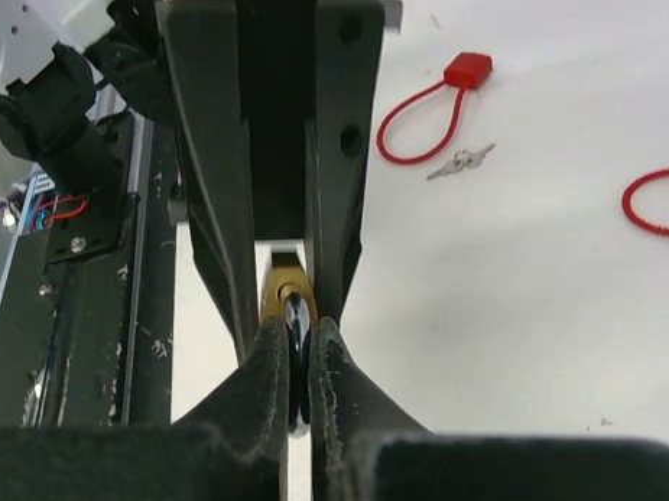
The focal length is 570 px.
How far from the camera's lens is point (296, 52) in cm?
18.1

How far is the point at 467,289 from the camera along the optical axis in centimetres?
39.7

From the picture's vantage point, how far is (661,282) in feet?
1.217

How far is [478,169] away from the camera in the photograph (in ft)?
1.517

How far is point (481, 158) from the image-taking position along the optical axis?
469mm

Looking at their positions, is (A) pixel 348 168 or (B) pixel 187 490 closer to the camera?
(B) pixel 187 490

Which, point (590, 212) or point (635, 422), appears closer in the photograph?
point (635, 422)

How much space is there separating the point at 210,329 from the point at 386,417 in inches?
14.00

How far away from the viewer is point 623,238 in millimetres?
396

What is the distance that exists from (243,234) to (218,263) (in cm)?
2.8

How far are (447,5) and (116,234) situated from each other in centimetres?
41.9

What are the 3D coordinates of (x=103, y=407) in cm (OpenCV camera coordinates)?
(-16.7, 11.4, 39.7)

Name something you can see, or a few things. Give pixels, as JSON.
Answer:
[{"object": "red cable lock", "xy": [434, 106]}]

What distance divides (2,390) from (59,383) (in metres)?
0.048

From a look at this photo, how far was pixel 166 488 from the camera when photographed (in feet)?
0.104

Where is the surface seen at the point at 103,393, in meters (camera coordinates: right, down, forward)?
(-0.170, 0.105, 0.404)

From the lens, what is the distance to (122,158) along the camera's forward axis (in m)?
0.556
